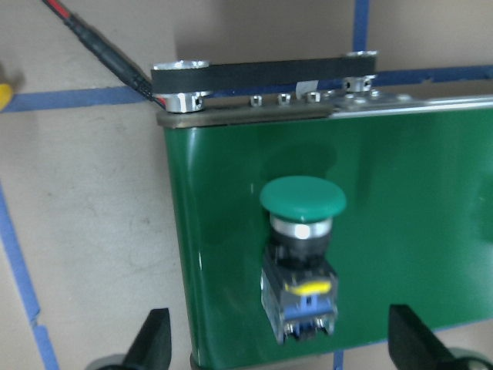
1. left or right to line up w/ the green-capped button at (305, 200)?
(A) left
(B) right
B
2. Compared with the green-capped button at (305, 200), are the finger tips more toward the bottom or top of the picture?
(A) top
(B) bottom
B
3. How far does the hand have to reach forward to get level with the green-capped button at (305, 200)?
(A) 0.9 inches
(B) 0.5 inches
B
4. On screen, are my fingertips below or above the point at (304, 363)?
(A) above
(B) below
A
